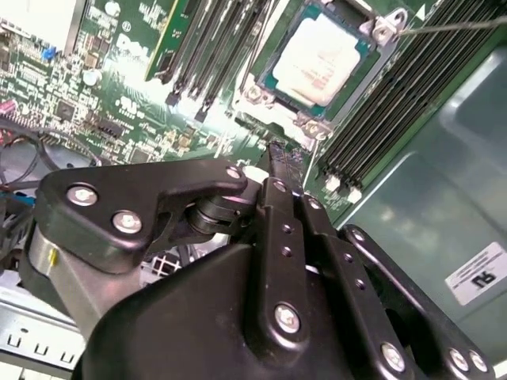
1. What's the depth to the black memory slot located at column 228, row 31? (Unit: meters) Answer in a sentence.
Measured from the camera, the black memory slot located at column 228, row 31 is 0.187 m away.
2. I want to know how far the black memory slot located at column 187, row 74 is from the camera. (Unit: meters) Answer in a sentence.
The camera is separated from the black memory slot located at column 187, row 74 by 0.200 m.
